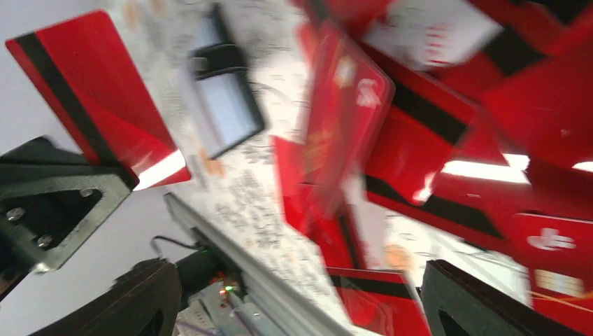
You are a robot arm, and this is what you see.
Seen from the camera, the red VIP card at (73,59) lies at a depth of 12.9 centimeters.
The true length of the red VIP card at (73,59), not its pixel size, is 8.4 centimeters.
